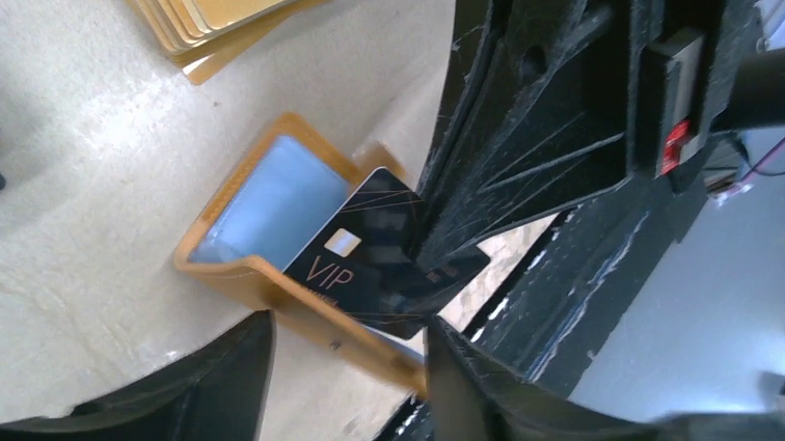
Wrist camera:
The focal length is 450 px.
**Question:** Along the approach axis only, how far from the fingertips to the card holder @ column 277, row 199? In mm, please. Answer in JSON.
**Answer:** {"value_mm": 71}

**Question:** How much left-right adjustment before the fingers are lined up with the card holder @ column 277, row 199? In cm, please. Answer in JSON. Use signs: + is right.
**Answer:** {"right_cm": -3.4}

